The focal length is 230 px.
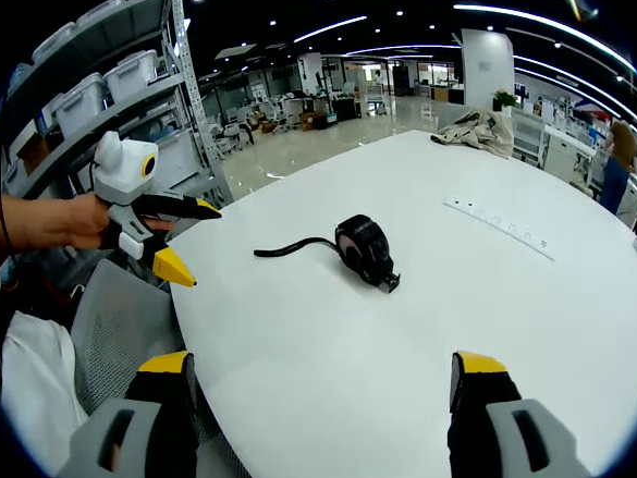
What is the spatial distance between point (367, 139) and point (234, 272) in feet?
11.670

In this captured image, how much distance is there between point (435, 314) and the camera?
0.884 ft

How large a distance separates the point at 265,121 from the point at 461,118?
5027 millimetres

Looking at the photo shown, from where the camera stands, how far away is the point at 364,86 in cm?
517.1

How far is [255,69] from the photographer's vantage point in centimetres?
481.5

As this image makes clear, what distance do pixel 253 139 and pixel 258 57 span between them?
297.3 centimetres

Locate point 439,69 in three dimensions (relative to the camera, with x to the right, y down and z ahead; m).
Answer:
(3.169, -4.604, 4.278)

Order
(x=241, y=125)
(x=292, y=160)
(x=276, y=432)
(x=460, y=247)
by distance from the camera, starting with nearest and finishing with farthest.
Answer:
1. (x=276, y=432)
2. (x=460, y=247)
3. (x=292, y=160)
4. (x=241, y=125)

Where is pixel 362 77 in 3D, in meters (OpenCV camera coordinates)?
(1.159, -4.456, 5.143)

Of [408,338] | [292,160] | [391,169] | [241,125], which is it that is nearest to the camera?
[408,338]

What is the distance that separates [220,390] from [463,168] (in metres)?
0.814

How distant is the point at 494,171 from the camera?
1.878ft

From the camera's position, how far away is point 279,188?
641 mm

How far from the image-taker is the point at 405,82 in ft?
16.934

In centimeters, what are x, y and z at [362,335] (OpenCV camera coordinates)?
(5.5, 12.2, 26.9)

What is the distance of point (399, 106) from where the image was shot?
5.020 m

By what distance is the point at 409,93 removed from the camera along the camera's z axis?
17.321ft

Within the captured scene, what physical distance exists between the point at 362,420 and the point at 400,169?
2.073ft

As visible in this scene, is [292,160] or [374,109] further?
[374,109]

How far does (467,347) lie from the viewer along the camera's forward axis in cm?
22.0

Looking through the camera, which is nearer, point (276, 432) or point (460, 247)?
point (276, 432)

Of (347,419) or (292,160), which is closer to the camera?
(347,419)

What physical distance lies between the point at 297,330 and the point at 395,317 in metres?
0.132
